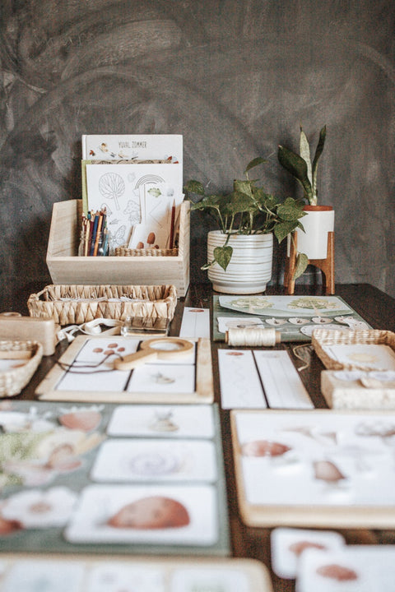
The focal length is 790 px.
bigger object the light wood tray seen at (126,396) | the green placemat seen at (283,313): The green placemat
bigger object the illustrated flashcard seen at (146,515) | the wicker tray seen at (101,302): The wicker tray
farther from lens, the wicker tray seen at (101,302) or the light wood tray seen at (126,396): The wicker tray
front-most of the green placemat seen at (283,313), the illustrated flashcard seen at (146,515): The illustrated flashcard
